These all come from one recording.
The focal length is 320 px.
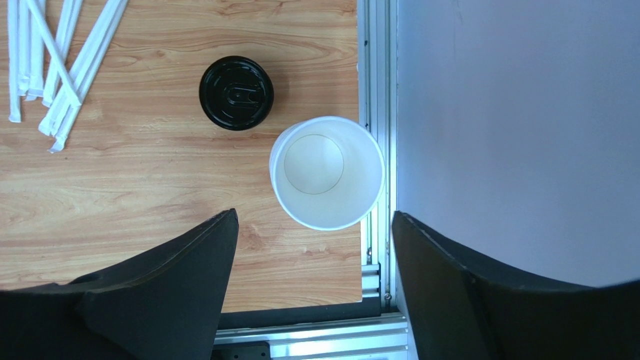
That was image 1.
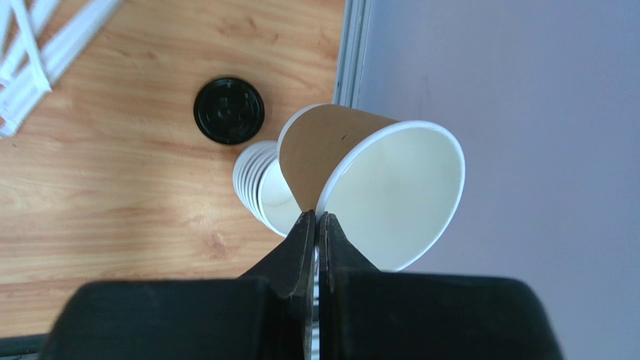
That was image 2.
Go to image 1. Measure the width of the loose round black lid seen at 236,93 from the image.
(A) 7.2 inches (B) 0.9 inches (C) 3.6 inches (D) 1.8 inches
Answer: (C)
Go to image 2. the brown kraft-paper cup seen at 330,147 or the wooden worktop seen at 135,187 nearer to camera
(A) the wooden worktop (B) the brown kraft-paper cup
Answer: (B)
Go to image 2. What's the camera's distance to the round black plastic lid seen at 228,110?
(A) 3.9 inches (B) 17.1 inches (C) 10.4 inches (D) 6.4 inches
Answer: (B)
